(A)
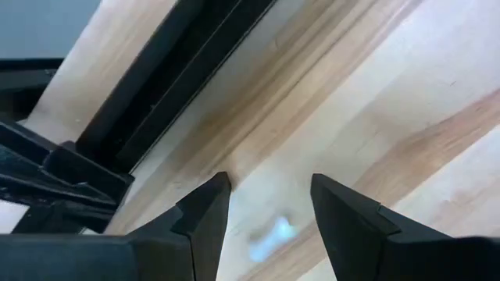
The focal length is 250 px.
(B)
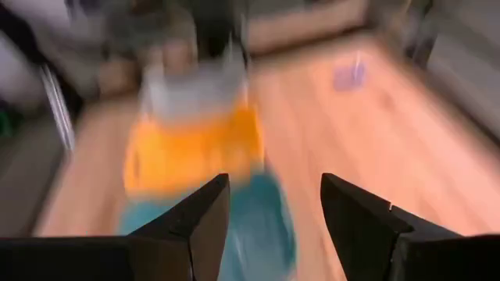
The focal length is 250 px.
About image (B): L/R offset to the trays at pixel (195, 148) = 118mm to the left
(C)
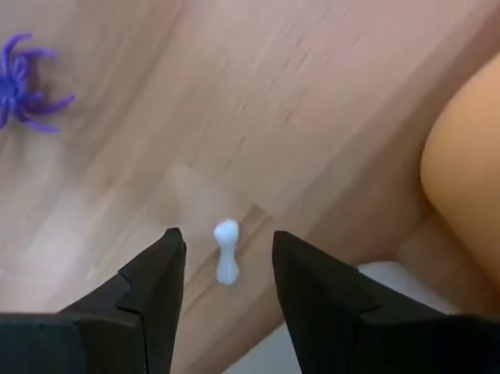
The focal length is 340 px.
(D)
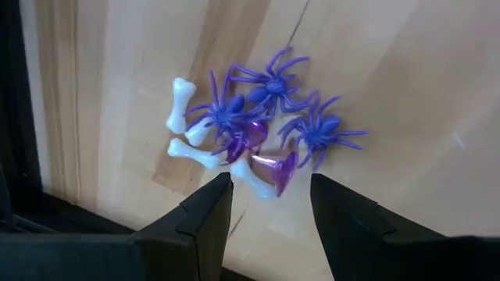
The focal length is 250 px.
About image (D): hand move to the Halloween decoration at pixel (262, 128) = 6mm to the left, 25mm up, 6mm forward
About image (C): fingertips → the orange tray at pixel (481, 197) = 71mm
